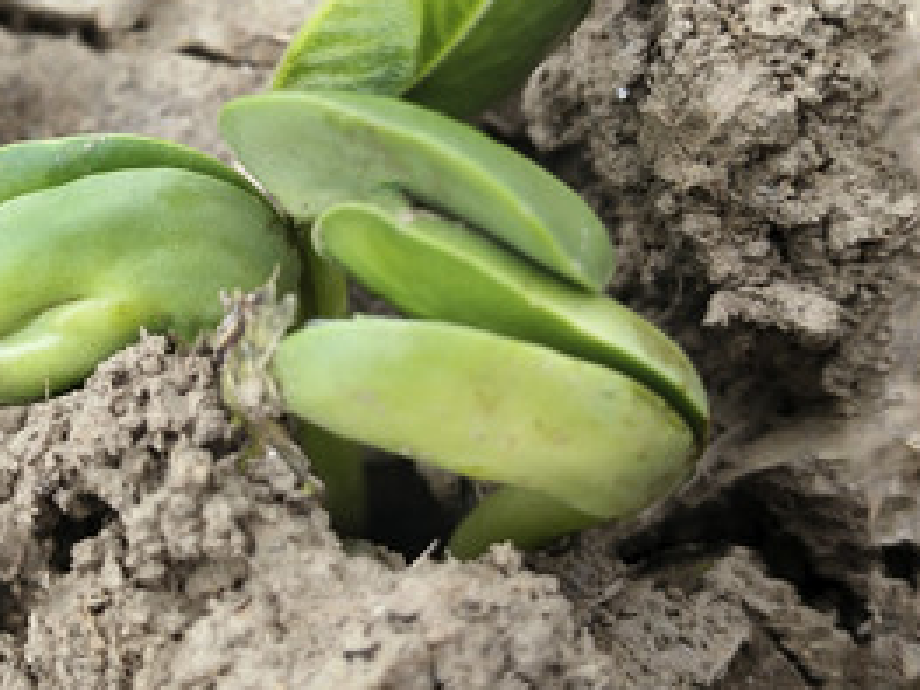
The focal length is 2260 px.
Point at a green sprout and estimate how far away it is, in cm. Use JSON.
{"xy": [372, 225], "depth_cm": 9.4}
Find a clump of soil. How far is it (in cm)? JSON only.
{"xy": [743, 124], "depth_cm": 10.6}
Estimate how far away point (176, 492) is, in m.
0.10
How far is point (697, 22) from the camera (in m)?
0.11
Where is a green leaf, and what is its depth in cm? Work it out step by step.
Location: (491, 411)
Edge pixels: (278, 352), (690, 467)
Apparent size = √((690 - 278)² + (467 - 352)²) = 428 px
Physical size ≈ 1.8 cm
Distance = focal length × physical size / apparent size = 2260 × 1.8 / 428 = 9.5 cm
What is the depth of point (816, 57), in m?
0.11
